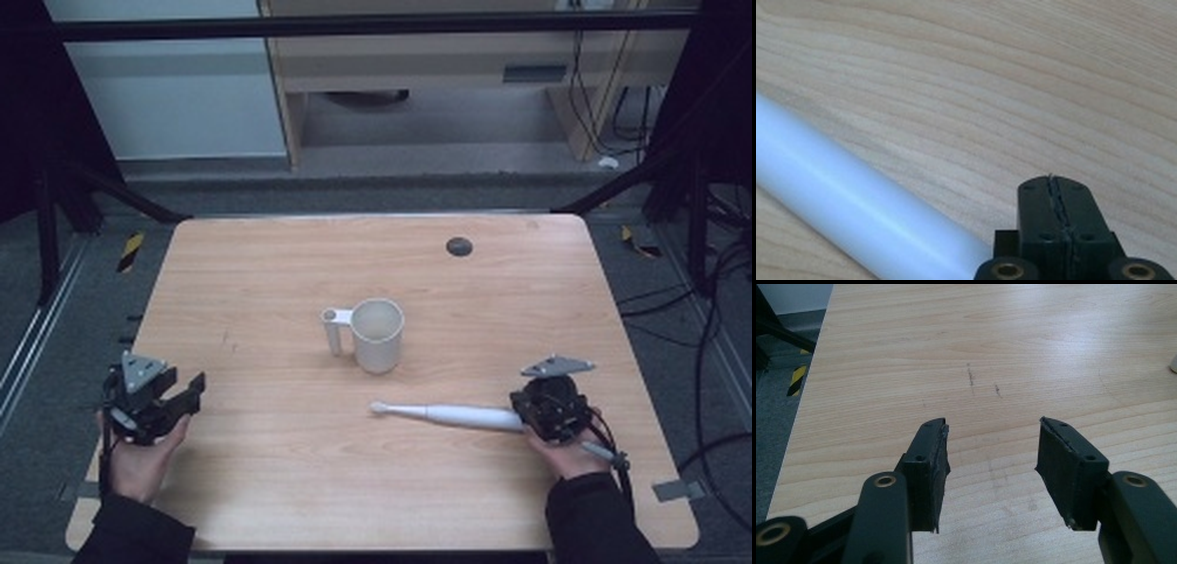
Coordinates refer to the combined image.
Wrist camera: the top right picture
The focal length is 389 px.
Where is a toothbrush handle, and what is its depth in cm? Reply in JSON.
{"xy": [828, 198], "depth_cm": 12.1}
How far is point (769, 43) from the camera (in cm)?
15.7
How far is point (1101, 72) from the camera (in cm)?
15.3
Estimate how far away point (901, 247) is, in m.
0.093
